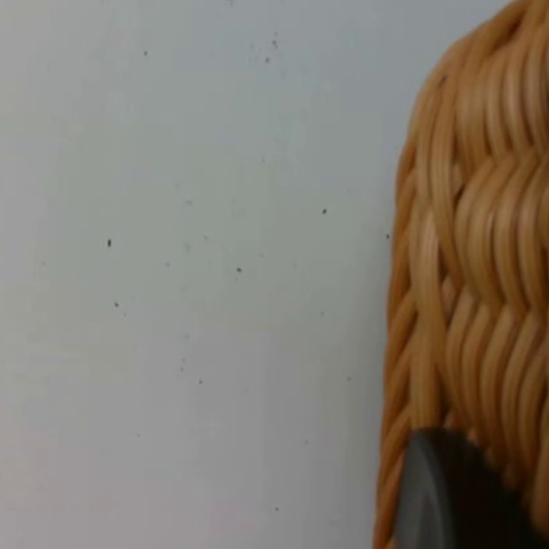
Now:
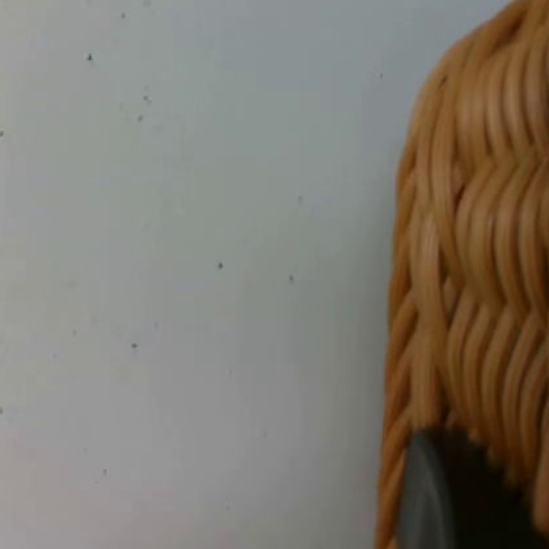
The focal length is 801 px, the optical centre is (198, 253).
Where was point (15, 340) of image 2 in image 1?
[127, 232]
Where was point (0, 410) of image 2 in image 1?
[108, 294]
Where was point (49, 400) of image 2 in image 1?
[151, 294]
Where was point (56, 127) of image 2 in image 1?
[185, 44]
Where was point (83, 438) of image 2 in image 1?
[177, 335]
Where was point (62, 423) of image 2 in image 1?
[160, 318]
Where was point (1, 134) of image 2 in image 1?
[137, 42]
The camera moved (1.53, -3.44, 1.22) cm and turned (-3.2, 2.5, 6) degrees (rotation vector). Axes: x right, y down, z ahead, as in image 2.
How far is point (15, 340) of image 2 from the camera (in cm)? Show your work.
In image 1: (127, 232)
Lens distortion: small
With the camera's turn undone = (127, 232) rotated by (3.2, -2.5, -6) degrees = (87, 196)
Parallax in y = 196 - 340 = -144 px
Pixels from centre = 196 - 253 = -57 px
Depth = (focal length * move down - pixels from centre * move ahead) / parallax = (801 * (-3.44) - (-57) * 1.22) / (-144) = (-2755.44 - (-69.54)) / (-144) = -2685.9 / (-144) = 18.7 cm
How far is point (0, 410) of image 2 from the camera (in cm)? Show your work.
In image 1: (108, 294)
Lens distortion: small
With the camera's turn undone = (108, 294) rotated by (3.2, -2.5, -6) degrees = (75, 260)
Parallax in y = 260 - 410 = -150 px
Pixels from centre = 260 - 253 = 7 px
Depth = (focal length * move down - pixels from centre * move ahead) / parallax = (801 * (-3.44) - 7 * 1.22) / (-150) = (-2755.44 - 8.54) / (-150) = -2763.98 / (-150) = 18.4 cm
